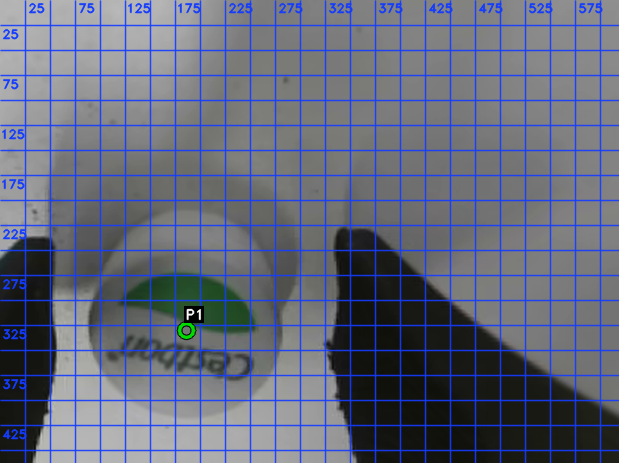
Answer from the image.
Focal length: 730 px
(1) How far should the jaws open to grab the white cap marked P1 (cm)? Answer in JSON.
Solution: {"result_cm": 3.0}
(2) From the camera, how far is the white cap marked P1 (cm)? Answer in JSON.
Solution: {"result_cm": 11.4}
